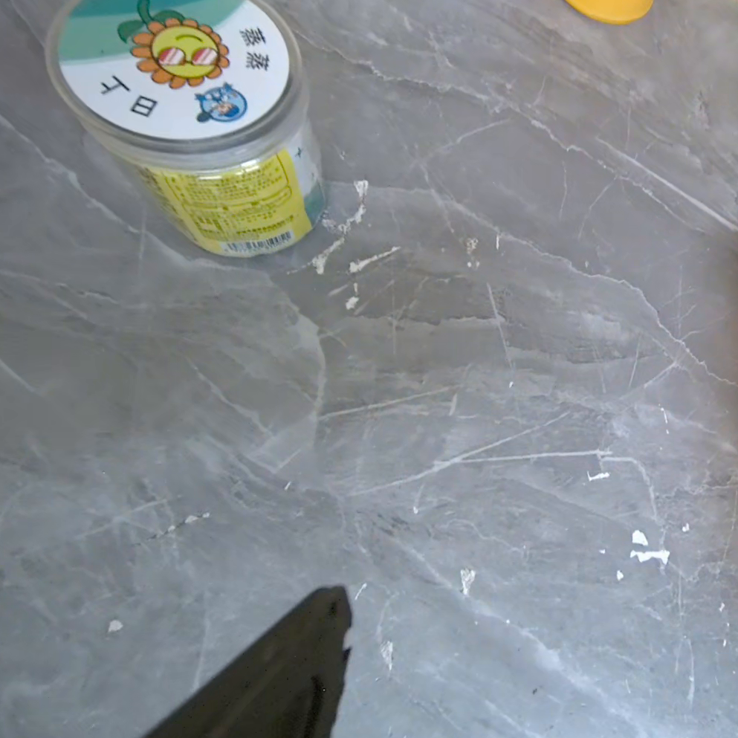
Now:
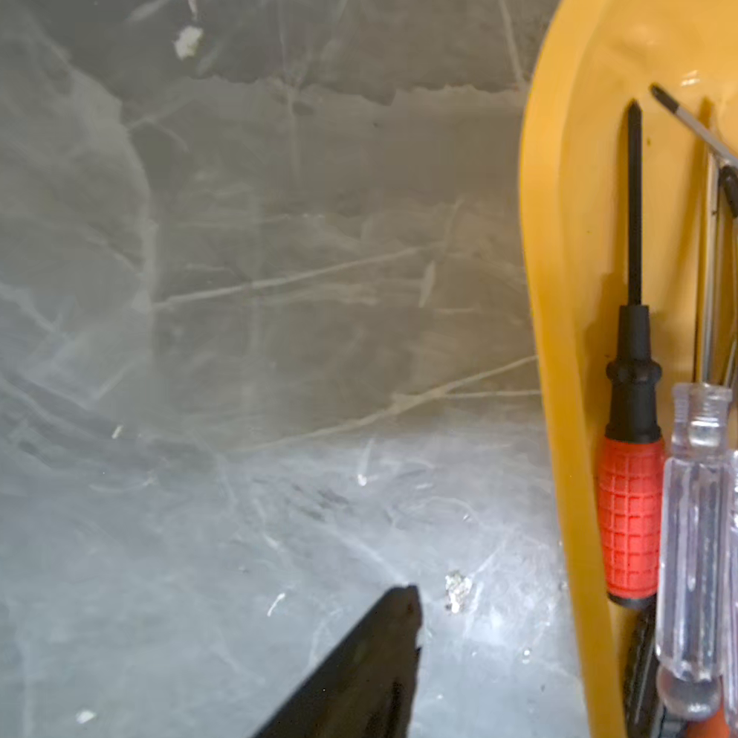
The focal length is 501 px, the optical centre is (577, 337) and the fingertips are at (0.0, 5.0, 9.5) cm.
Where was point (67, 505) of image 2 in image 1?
[252, 529]
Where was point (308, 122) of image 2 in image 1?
[401, 333]
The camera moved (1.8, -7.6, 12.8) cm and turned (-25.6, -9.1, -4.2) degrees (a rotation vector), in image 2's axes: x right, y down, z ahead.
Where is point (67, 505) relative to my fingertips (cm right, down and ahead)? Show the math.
Match in image 1: (252, 529)
Lens distortion: small
With the camera's turn undone = (252, 529) rotated by (25.6, 9.1, 4.2) degrees = (365, 272)
Parallax in x = 365 - 67 = 298 px
Pixels from centre = 365 - 577 = -212 px
Depth = (focal length * move right - pixels from centre * move ahead) / parallax = (501 * 1.8 - (-212) * 12.8) / 298 = (901.8 - (-2713.6)) / 298 = 3615.4 / 298 = 12.1 cm
Right of the camera ≈ -12.4 cm
Down from the camera ≈ 3.8 cm
From the fingertips = (right, down, depth) - fingertips = (-12.4, 3.8, 12.1) - (0.0, 5.0, 9.5) = (-12.4, -1.2, 2.6) cm
Between the fingers? no
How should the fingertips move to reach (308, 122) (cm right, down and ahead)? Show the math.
Match in image 1: (401, 333)
Lens distortion: small
With the camera's turn undone = (401, 333) rotated by (25.6, 9.1, 4.2) degrees = (482, 86)
Parallax in x = 482 - 308 = 174 px
Pixels from centre = 482 - 577 = -95 px
Depth = (focal length * move right - pixels from centre * move ahead) / parallax = (501 * 1.8 - (-95) * 12.8) / 174 = (901.8 - (-1216)) / 174 = 2117.8 / 174 = 12.2 cm
Right of the camera ≈ -6.6 cm
Down from the camera ≈ -4.9 cm
From the fingertips = (right, down, depth) - fingertips = (-6.6, -4.9, 12.2) - (0.0, 5.0, 9.5) = (-6.6, -9.9, 2.7) cm
Between the fingers? no
